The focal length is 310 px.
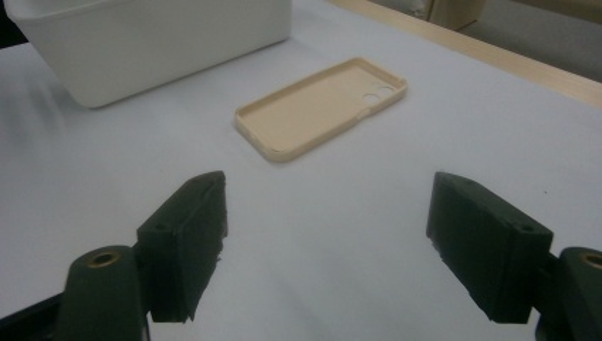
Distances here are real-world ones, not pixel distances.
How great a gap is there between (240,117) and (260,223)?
12.2 cm

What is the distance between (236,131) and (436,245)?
226 millimetres

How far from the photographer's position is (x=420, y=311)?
0.581ft

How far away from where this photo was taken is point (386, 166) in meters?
0.253

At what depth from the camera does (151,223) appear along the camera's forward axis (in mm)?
67

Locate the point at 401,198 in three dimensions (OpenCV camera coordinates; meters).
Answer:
(0.075, 0.021, 0.231)

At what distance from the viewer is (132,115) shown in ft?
1.008

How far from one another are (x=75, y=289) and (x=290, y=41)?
1.303 feet

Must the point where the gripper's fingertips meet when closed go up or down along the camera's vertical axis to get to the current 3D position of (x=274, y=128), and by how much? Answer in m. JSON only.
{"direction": "up", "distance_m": 0.045}

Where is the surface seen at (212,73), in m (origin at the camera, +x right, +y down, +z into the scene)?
(-0.102, -0.113, 0.356)

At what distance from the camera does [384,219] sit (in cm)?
21.9

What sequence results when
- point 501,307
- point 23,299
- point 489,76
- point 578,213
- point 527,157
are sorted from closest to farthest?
point 501,307
point 23,299
point 578,213
point 527,157
point 489,76

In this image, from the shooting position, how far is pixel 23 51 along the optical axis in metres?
0.406

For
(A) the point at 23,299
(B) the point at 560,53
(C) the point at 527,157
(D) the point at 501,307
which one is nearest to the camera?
(D) the point at 501,307

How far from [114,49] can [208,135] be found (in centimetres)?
12.1

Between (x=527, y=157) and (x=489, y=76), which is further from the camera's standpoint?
(x=489, y=76)

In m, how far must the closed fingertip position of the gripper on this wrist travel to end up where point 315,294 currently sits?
0.100

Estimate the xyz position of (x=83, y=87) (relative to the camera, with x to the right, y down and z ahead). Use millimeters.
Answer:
(-209, -80, 295)

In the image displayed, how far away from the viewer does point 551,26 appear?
189.4 centimetres

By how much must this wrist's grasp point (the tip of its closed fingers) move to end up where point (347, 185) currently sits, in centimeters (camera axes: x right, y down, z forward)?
(2.8, 0.5, 12.9)

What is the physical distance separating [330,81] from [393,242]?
0.196 metres

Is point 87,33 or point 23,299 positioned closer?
point 23,299

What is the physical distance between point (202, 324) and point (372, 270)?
106mm

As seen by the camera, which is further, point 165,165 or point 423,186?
point 165,165

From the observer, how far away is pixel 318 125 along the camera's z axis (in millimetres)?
288

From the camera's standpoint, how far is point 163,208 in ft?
0.242

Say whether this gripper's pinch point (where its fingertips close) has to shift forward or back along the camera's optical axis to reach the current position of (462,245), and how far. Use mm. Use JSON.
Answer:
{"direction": "back", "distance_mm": 30}
